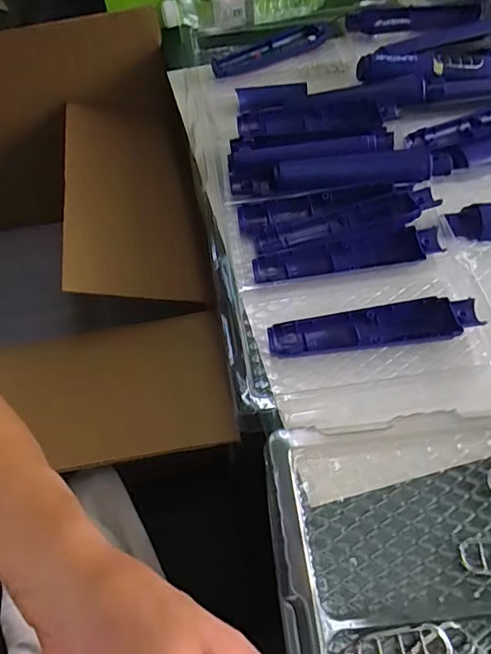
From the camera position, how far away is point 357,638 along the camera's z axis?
0.313 m

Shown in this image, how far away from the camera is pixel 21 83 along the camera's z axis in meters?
0.694

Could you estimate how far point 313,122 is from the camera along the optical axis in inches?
20.66

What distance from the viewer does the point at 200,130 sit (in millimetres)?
531

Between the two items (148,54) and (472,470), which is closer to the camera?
(472,470)

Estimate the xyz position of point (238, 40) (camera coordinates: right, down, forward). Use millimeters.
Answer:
(-9, -404, 681)

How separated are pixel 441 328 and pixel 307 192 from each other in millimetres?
179

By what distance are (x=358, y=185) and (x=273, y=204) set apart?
3.32 inches

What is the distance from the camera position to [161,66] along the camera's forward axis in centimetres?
68.2

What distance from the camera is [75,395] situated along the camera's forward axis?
0.754 metres

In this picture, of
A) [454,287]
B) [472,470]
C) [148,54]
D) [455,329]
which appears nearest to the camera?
[472,470]

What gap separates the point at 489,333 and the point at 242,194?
0.257 meters

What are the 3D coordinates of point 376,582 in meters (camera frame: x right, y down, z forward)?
(0.083, 0.162, 0.333)

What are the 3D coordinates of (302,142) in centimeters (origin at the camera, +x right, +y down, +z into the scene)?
(5.9, -19.2, 51.0)

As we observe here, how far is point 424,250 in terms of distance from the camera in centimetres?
45.5

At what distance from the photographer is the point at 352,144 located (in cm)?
50.1

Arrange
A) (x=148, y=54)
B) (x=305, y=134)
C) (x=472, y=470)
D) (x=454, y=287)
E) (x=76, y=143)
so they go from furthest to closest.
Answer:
1. (x=76, y=143)
2. (x=148, y=54)
3. (x=305, y=134)
4. (x=454, y=287)
5. (x=472, y=470)

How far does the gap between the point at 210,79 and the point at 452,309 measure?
0.422m

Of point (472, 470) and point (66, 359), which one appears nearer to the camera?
point (472, 470)

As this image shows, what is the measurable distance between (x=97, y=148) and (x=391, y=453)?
68.5 centimetres

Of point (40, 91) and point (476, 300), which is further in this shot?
point (40, 91)

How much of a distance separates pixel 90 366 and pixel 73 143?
14.47 inches

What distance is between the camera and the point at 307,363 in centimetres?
41.1
